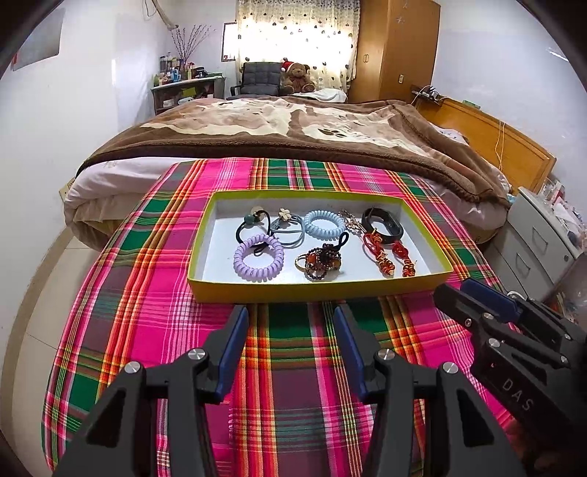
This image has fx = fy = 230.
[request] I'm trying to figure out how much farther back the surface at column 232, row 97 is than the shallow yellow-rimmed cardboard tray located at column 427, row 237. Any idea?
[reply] 151.8 cm.
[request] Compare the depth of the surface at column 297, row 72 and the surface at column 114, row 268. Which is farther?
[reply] The surface at column 297, row 72.
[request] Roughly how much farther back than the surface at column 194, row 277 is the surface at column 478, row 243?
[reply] 54.8 cm.
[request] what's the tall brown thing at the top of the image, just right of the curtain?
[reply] a wooden cabinet
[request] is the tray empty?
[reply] no, it has items in it
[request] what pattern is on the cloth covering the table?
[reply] It has a multicolored plaid pattern.
